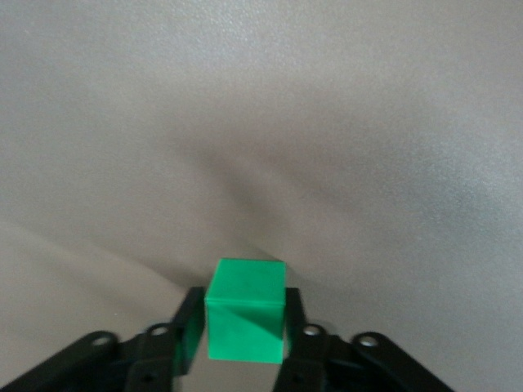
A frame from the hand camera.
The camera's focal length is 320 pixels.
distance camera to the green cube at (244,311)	0.133m
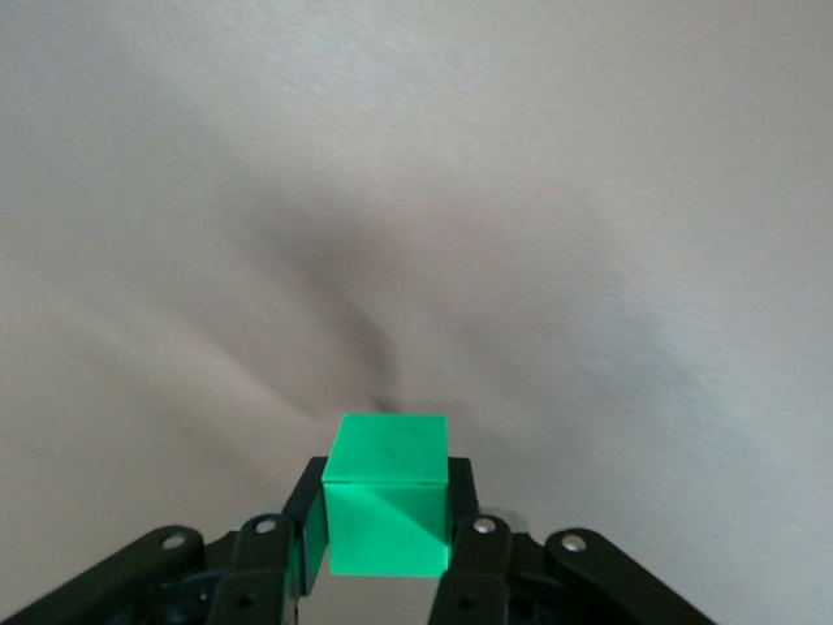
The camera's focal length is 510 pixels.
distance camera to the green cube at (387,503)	0.133m
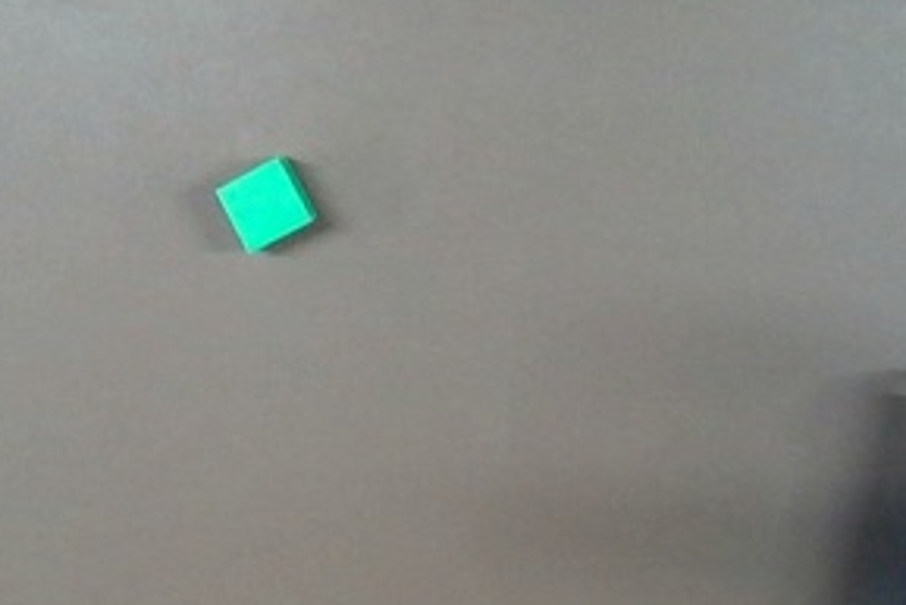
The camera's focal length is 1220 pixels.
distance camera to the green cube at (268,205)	0.583m
